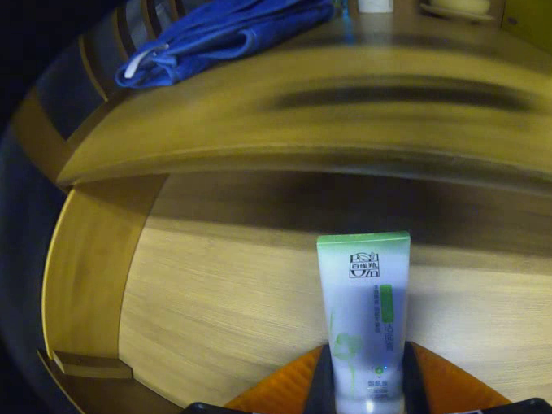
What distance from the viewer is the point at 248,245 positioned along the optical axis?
237 millimetres

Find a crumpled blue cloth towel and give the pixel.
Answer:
(236,24)

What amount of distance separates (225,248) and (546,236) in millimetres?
288

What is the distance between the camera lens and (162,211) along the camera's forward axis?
0.313 meters

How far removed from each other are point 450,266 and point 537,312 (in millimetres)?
88

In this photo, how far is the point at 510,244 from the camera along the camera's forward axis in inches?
5.68

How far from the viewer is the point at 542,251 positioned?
5.05 inches

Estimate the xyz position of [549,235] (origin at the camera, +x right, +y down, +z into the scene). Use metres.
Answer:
(0.218, 0.017, 0.131)

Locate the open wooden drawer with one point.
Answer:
(215, 302)

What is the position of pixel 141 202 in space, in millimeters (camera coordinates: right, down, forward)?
(-184, -15, 326)

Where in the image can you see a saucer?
(459, 0)

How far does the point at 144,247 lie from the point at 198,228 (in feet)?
0.307

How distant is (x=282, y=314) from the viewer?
7.60 inches

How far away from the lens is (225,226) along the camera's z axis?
258mm

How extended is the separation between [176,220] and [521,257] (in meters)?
0.340

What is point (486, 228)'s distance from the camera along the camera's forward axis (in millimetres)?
160

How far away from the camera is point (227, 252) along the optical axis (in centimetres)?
24.2

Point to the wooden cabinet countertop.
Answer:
(410,118)
